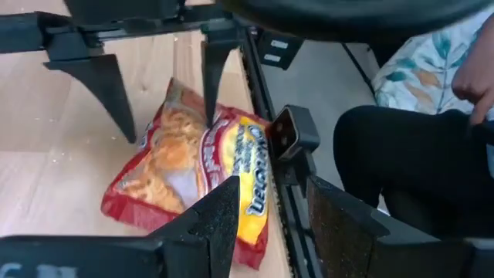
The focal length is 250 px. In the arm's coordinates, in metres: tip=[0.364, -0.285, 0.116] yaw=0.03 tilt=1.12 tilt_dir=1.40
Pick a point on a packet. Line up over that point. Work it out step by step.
Packet: at (191, 155)
Where the gripper would land: (204, 263)
Error right in the picture ≈ -0.030 m
Error up in the picture ≈ 0.062 m
Picture right, in the arm's axes = (cos(yaw), sin(yaw)) = (cos(0.03), sin(0.03)) = (1.000, 0.030)
Picture up, in the arm's axes = (-sin(yaw), cos(yaw)) = (-0.030, 1.000)
Move = error right × picture right + error up × picture up = -0.030 × (1.000, 0.030) + 0.062 × (-0.030, 1.000) = (-0.032, 0.061) m
Goal = tip + move = (0.364, -0.285) + (-0.032, 0.061) = (0.332, -0.224) m
Distance to move = √((-0.032)² + 0.061²) = 0.069 m
Lined up to begin with (within 0.02 m)? 0.069 ≥ 0.02, so no
